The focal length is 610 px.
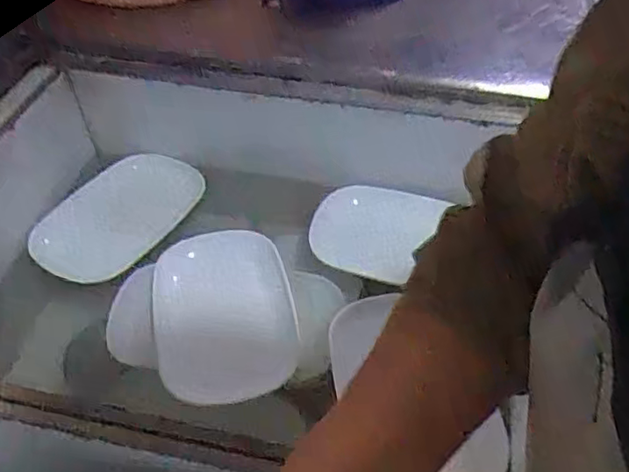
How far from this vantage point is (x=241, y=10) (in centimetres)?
76.0

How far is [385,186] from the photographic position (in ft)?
2.311

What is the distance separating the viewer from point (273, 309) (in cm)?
61.0

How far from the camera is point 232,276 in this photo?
61.5 centimetres

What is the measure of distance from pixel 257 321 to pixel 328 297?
0.267 feet

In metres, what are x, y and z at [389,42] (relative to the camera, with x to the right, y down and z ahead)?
(0.110, -0.282, 0.892)

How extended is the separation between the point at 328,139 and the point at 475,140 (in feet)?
0.525

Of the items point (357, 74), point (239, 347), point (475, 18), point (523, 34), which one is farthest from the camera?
point (475, 18)

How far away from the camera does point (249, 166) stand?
0.726 metres

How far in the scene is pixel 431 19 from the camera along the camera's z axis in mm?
890

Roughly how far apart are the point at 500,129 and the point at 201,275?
34.0 cm

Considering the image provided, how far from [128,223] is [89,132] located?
0.448ft

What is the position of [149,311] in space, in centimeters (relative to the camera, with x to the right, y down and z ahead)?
(-15.7, 7.2, 58.3)

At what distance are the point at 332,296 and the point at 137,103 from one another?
315mm

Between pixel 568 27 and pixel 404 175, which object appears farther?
pixel 568 27

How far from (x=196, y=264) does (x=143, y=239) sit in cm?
12.4

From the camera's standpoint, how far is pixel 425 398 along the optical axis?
286mm

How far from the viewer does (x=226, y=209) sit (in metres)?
0.766

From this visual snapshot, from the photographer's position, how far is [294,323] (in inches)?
23.81

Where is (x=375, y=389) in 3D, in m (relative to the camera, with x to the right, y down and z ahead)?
(0.028, 0.072, 0.286)

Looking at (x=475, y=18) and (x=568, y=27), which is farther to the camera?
(x=475, y=18)

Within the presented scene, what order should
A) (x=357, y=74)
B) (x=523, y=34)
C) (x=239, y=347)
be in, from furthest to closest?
(x=523, y=34) → (x=357, y=74) → (x=239, y=347)

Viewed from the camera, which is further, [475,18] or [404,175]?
[475,18]
